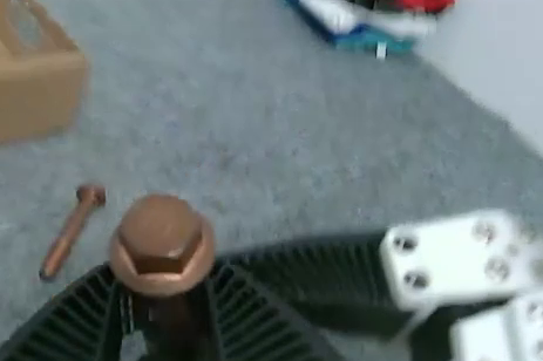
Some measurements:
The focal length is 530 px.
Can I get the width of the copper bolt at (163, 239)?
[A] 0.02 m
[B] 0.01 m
A
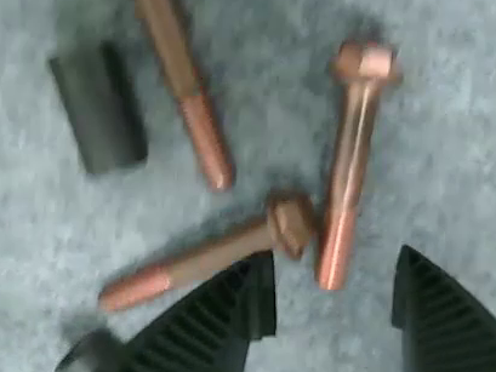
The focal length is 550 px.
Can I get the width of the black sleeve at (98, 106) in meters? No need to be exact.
0.02 m
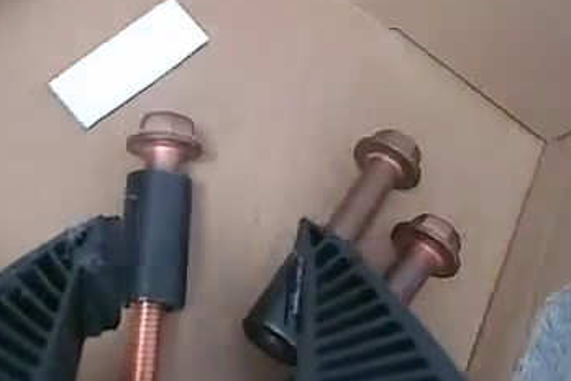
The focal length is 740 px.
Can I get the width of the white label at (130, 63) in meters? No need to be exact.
0.02 m
